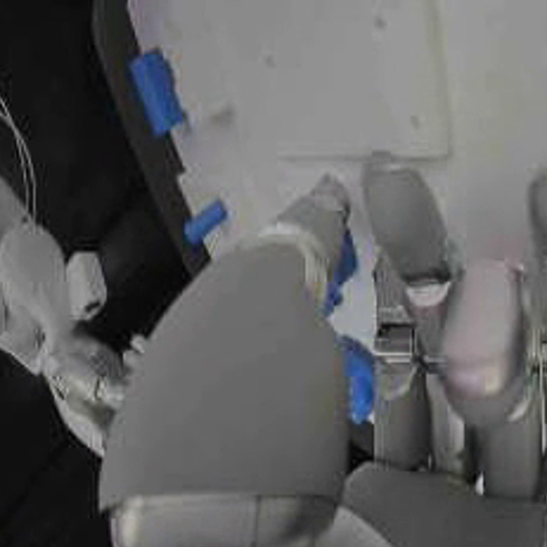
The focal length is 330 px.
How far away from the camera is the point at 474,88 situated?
8.3 centimetres

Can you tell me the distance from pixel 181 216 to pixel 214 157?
0.861 feet

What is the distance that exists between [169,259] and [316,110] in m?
1.382

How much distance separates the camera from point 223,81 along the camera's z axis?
0.200m

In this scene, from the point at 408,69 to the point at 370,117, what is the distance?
0.025 meters

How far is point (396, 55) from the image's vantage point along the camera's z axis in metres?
0.096

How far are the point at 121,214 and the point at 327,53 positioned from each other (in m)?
1.338

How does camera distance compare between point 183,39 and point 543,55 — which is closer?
point 543,55

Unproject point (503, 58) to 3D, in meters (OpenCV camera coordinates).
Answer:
(0.065, -0.055, 0.071)

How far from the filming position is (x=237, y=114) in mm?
208

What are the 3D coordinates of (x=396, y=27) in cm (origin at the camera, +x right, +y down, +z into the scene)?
(3.7, -6.7, 9.0)

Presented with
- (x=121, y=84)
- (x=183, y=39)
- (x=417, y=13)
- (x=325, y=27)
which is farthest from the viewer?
(x=121, y=84)

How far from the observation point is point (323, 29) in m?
0.116

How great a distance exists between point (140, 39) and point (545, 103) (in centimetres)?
36.4

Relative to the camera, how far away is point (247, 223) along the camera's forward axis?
26.3cm

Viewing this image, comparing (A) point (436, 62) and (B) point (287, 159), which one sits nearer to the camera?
(A) point (436, 62)

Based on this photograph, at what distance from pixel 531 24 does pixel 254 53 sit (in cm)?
13.5

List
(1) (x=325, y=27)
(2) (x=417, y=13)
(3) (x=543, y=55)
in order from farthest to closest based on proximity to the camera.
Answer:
(1) (x=325, y=27) → (2) (x=417, y=13) → (3) (x=543, y=55)

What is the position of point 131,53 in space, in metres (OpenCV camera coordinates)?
(-0.201, -0.225, 0.383)

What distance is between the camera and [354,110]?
0.402 feet

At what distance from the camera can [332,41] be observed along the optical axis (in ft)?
0.378

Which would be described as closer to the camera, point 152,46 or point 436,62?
point 436,62

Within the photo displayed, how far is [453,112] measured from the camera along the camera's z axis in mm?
94
